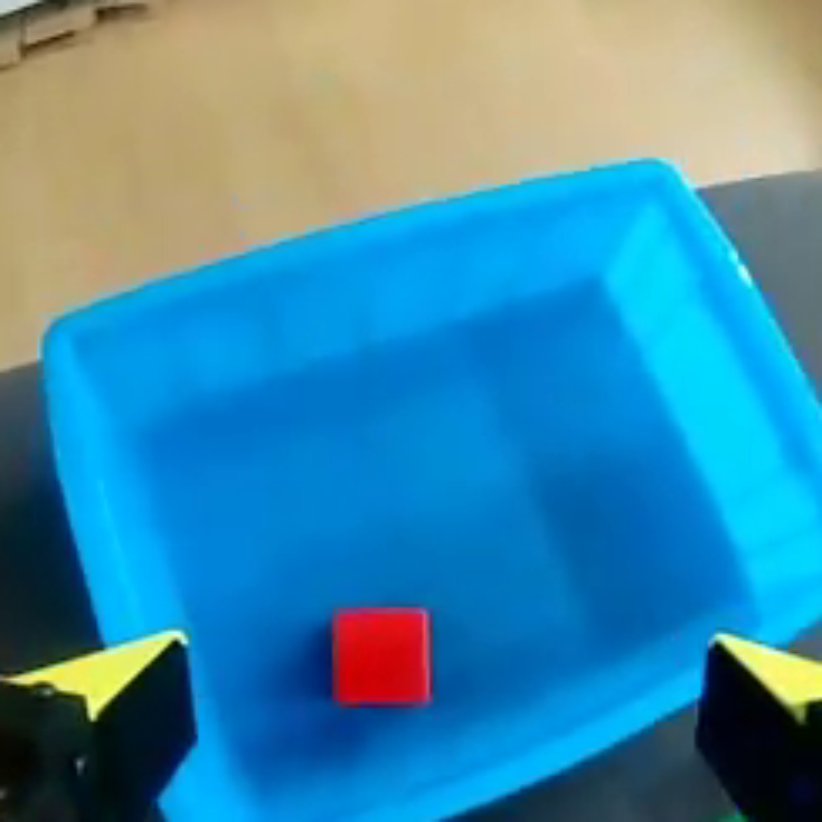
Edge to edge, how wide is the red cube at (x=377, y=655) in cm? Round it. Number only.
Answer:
3
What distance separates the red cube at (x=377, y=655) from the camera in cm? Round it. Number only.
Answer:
20
